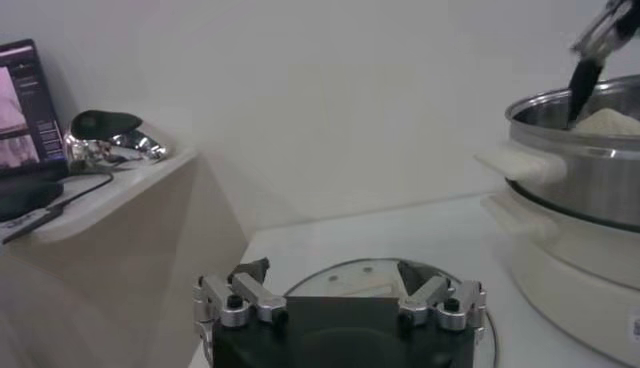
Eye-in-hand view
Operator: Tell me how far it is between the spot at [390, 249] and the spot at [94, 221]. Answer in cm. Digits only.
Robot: 42.5
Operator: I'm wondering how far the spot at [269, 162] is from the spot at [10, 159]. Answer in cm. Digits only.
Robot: 52.0
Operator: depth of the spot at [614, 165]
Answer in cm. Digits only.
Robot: 24.7
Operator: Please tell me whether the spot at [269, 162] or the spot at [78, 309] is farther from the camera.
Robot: spot at [78, 309]
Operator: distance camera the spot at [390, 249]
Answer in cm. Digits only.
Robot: 55.0
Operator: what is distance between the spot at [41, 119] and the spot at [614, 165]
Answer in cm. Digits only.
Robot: 87.2
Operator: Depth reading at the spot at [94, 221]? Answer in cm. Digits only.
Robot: 39.6
